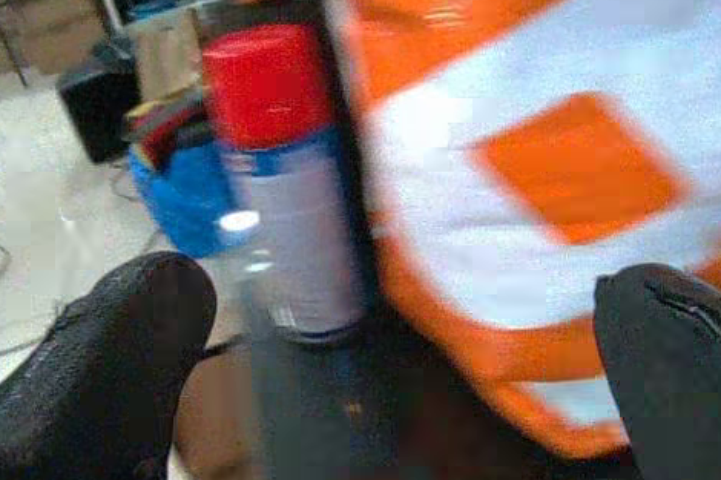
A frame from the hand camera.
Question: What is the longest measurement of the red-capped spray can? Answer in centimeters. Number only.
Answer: 20.8

